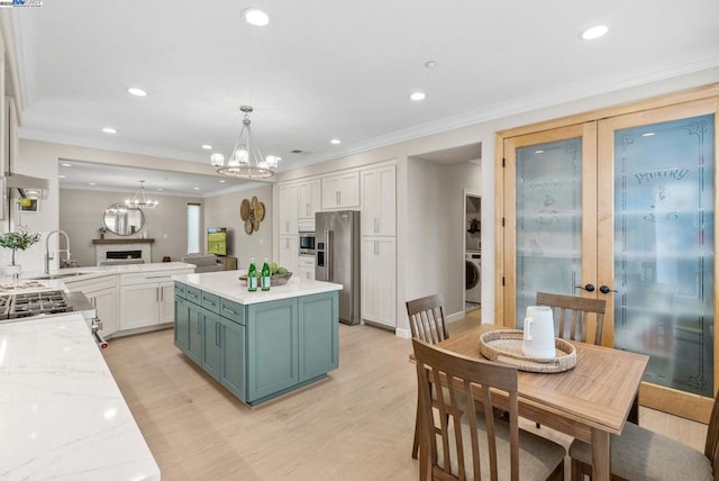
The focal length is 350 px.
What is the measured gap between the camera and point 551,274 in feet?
10.7

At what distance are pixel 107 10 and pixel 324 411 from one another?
9.80 ft

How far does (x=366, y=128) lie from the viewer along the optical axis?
4320mm

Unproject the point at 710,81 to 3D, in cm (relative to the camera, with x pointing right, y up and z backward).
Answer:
(252, 114, -249)

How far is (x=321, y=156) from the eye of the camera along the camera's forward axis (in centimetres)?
565

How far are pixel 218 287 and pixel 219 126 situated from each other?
85.9 inches

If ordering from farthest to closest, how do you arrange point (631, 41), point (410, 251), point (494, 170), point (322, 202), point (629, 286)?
point (322, 202)
point (410, 251)
point (494, 170)
point (629, 286)
point (631, 41)

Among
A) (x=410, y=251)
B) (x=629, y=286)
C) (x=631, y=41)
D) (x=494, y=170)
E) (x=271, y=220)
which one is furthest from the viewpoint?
(x=271, y=220)

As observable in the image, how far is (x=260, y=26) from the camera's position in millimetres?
2186

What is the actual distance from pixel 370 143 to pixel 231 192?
573 centimetres

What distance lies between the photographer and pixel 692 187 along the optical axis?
8.48 ft

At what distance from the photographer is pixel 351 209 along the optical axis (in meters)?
5.20

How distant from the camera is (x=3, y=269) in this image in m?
3.51

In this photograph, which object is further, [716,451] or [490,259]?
[490,259]

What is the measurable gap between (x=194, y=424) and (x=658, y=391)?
3531 mm

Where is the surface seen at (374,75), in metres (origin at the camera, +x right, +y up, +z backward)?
(0.13, 1.37, -2.88)

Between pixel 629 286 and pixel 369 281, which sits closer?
pixel 629 286

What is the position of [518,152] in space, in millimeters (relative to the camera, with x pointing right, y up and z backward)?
(1571, 872, -3428)

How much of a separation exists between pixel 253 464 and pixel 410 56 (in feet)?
9.61

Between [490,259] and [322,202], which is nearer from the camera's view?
[490,259]

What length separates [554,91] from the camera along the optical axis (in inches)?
123

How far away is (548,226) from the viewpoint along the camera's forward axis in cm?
327

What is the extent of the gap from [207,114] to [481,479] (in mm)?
3930
